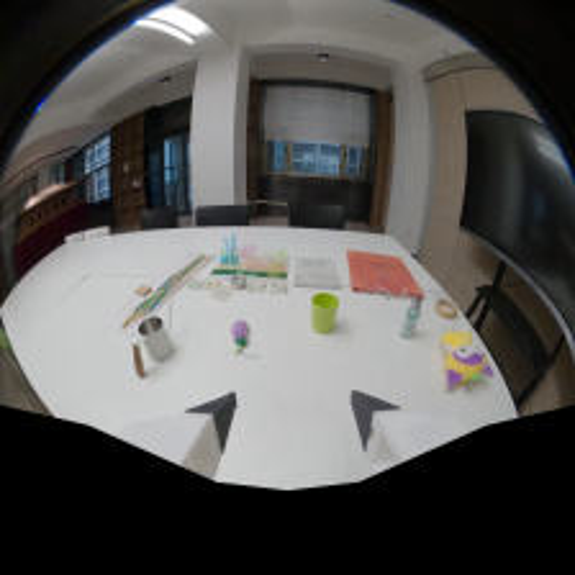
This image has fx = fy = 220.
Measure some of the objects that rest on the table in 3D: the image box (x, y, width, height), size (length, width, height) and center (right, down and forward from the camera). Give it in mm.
- purple eggplant toy: [231, 321, 18, 33], [67, 42, 27], [-119, 124, 561] mm

